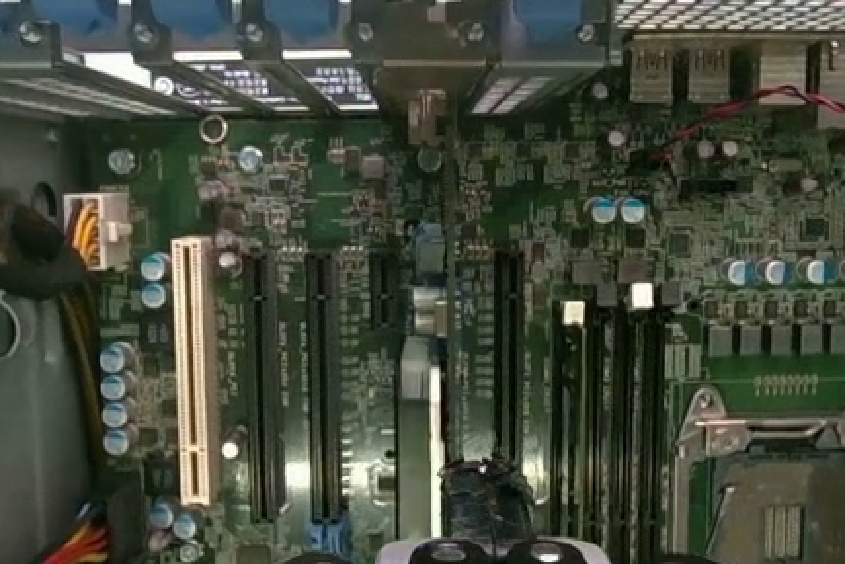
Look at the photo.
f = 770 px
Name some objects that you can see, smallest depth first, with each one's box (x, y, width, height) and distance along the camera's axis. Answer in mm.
1. beige PCI slot: [170, 236, 51, 269]; 241 mm
2. blue silver capacitor: [141, 283, 27, 27]; 246 mm
3. blue silver capacitor: [139, 252, 31, 31]; 246 mm
4. blue silver capacitor: [98, 342, 37, 31]; 247 mm
5. blue silver capacitor: [101, 402, 30, 27]; 248 mm
6. blue silver capacitor: [103, 427, 32, 30]; 248 mm
7. blue silver capacitor: [757, 258, 31, 29]; 249 mm
8. blue silver capacitor: [148, 498, 30, 33]; 252 mm
9. black RAM slot: [304, 254, 39, 265]; 253 mm
10. black RAM slot: [494, 252, 31, 209]; 253 mm
11. black expansion slot: [246, 254, 39, 269]; 256 mm

